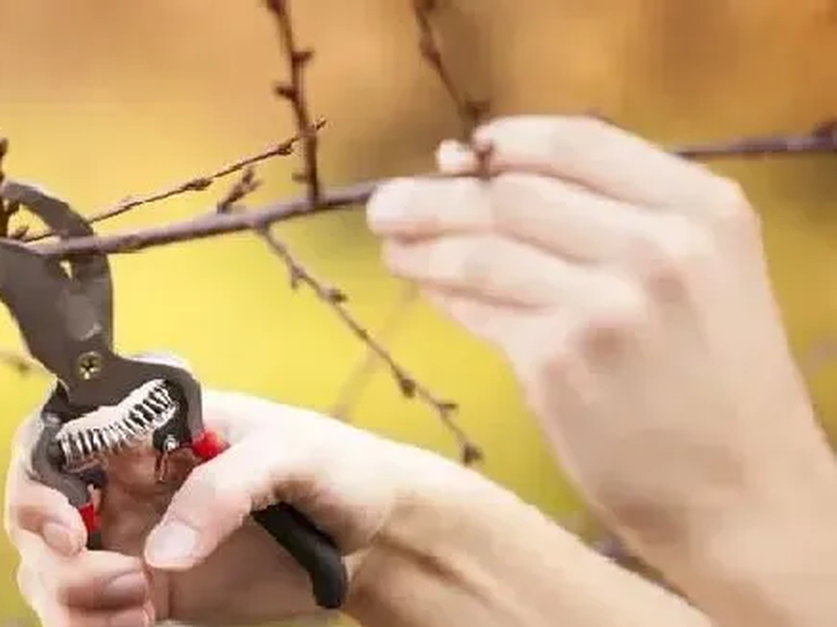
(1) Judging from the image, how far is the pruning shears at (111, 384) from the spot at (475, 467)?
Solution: roughly 21.5 centimeters
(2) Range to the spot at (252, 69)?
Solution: roughly 105.7 centimeters
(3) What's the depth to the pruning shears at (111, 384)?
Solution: roughly 94.1 centimeters
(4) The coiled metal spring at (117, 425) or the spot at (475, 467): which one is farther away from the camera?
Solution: the spot at (475, 467)
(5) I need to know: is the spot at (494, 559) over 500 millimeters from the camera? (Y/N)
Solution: Y
